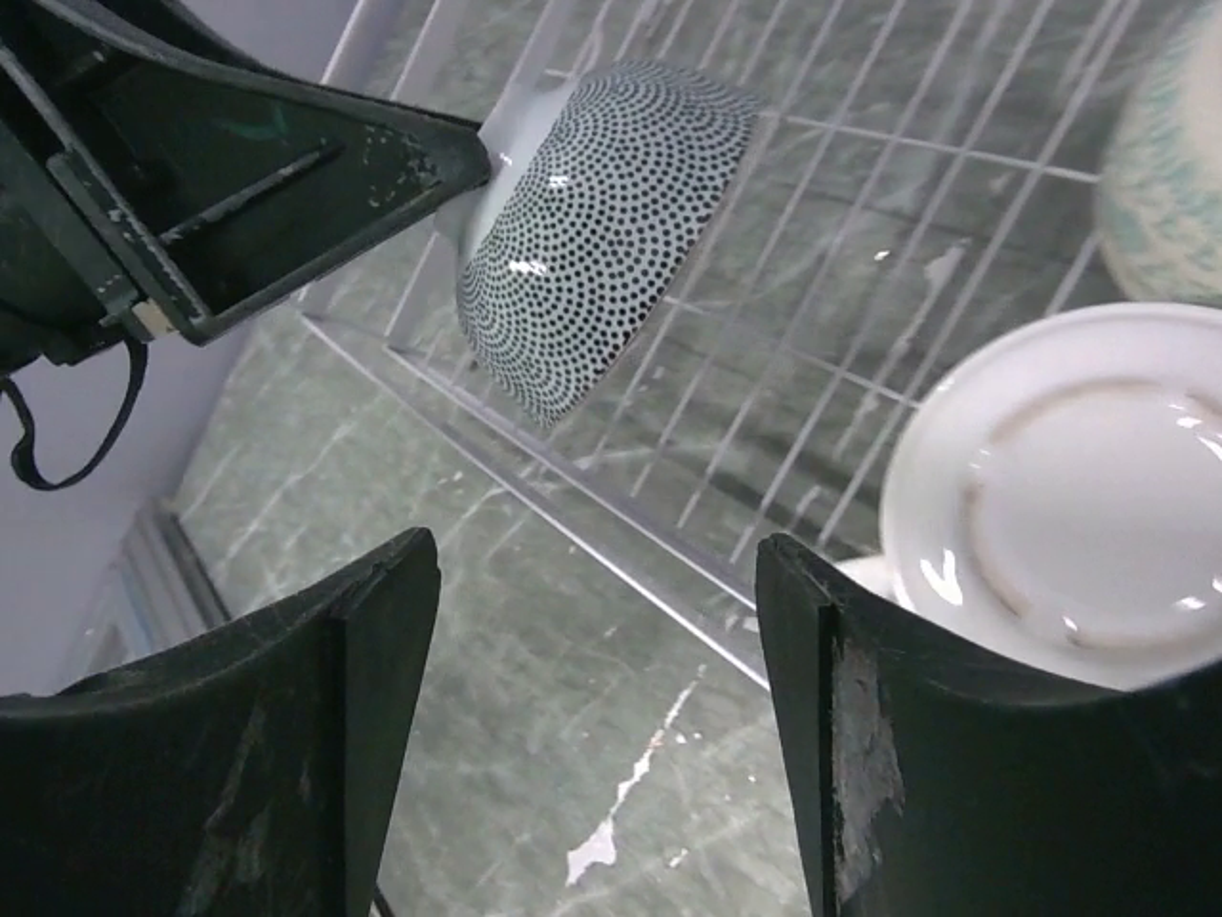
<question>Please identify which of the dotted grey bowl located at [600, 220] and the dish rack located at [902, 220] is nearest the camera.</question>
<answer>the dotted grey bowl</answer>
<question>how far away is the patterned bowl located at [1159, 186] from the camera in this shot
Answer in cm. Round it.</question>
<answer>18 centimetres</answer>
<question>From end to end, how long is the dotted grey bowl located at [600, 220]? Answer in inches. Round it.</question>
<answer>4 inches</answer>
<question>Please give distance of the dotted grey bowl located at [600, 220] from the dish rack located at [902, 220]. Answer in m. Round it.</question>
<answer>0.19 metres</answer>
